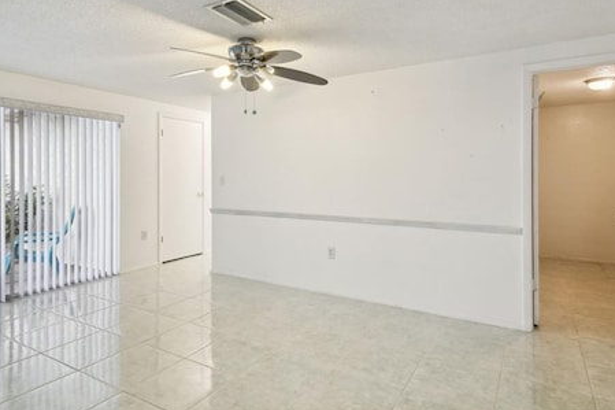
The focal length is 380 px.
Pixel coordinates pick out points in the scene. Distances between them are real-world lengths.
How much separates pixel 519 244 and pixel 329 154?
2.02 metres

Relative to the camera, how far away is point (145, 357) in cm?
271

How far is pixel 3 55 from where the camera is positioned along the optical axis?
3.20 m

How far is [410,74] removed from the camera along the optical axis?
3689mm

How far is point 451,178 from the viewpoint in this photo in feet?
11.8

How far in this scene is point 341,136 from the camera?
13.5 ft

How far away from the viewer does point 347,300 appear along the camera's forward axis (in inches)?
160

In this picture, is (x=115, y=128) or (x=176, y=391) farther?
(x=115, y=128)

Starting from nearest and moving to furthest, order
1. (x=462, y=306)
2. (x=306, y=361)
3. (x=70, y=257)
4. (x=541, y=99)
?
(x=306, y=361)
(x=462, y=306)
(x=70, y=257)
(x=541, y=99)

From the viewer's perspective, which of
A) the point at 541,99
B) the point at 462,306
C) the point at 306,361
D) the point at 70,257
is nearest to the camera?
the point at 306,361

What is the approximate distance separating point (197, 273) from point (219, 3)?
3.63 meters

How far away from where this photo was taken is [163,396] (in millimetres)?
2243

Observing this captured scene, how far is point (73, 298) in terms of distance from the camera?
3.97 m

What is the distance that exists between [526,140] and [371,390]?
7.79 feet

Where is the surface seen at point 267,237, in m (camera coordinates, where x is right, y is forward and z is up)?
(-0.50, 4.71, -0.39)

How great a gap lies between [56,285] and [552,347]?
4881 mm

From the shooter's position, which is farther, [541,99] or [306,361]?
[541,99]

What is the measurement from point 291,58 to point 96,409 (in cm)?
242

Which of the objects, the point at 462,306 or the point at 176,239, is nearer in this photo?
the point at 462,306

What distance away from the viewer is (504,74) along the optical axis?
10.8 feet

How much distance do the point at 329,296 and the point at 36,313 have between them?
2.85 meters

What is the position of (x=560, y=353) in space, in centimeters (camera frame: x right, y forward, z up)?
(184, 291, -106)

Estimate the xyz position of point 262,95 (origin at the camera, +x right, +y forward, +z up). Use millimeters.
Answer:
(-572, 4616, 1376)
